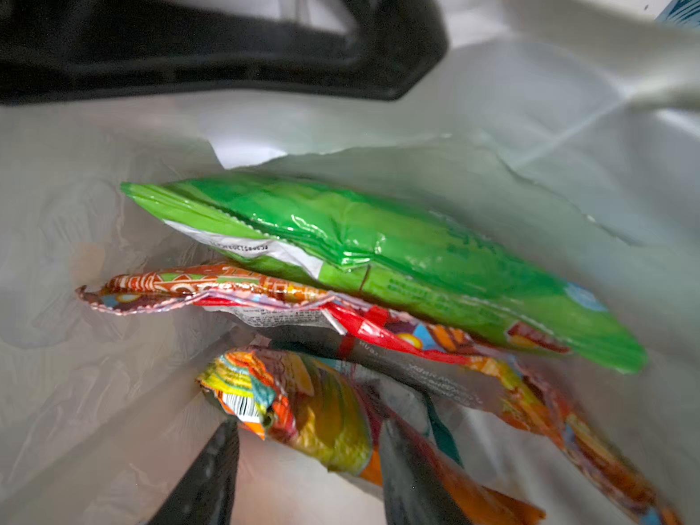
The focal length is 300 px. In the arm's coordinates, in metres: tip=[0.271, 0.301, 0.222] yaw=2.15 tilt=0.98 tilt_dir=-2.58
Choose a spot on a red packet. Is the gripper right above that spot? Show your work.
Red packet: pixel (369, 324)
Where the gripper would land: (308, 436)
Gap right in the picture ≈ 0.020 m
Gap up in the picture ≈ 0.032 m
Picture right, in the arm's axes = (cos(yaw), sin(yaw)) = (cos(2.15), sin(2.15)) = (-0.547, 0.837)
Picture up, in the arm's axes = (-sin(yaw), cos(yaw)) = (-0.837, -0.547)
Move = gap right × picture right + gap up × picture up = 0.020 × (-0.547, 0.837) + 0.032 × (-0.837, -0.547) = (-0.038, -0.001) m
Goal = tip + move = (0.271, 0.301) + (-0.038, -0.001) = (0.233, 0.300) m
Distance to move = √((-0.038)² + (-0.001)²) = 0.038 m
Lined up (within 0.02 m)? 0.038 ≥ 0.02, so no
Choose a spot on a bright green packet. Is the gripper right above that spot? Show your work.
Bright green packet: pixel (393, 245)
Where the gripper would land: (308, 436)
Gap right in the picture ≈ 0.027 m
Gap up in the picture ≈ 0.053 m
Picture right, in the arm's axes = (cos(yaw), sin(yaw)) = (cos(2.15), sin(2.15)) = (-0.547, 0.837)
Picture up, in the arm's axes = (-sin(yaw), cos(yaw)) = (-0.837, -0.547)
Move = gap right × picture right + gap up × picture up = 0.027 × (-0.547, 0.837) + 0.053 × (-0.837, -0.547) = (-0.059, -0.006) m
Goal = tip + move = (0.271, 0.301) + (-0.059, -0.006) = (0.212, 0.295) m
Distance to move = √((-0.059)² + (-0.006)²) = 0.059 m
Lined up (within 0.02 m)? 0.059 ≥ 0.02, so no
